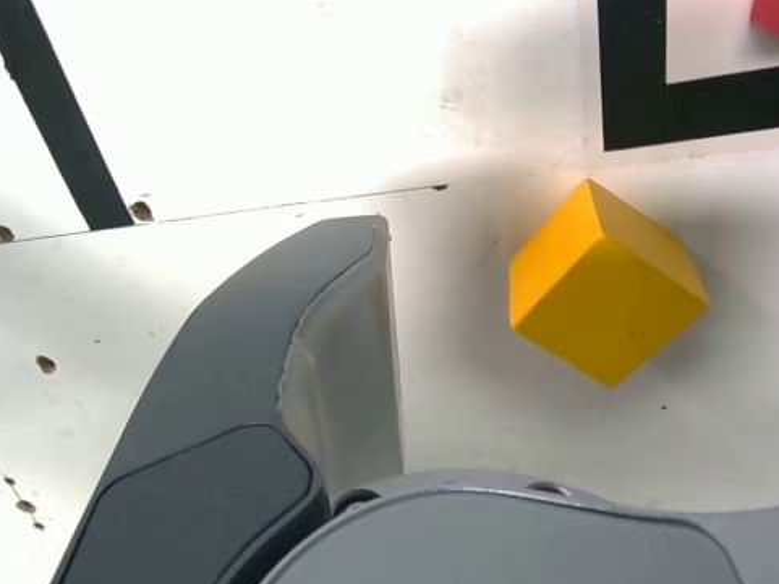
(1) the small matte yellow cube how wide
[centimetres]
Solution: The small matte yellow cube: about 5.2 centimeters.
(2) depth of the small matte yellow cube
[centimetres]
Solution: It's 17.6 centimeters away.
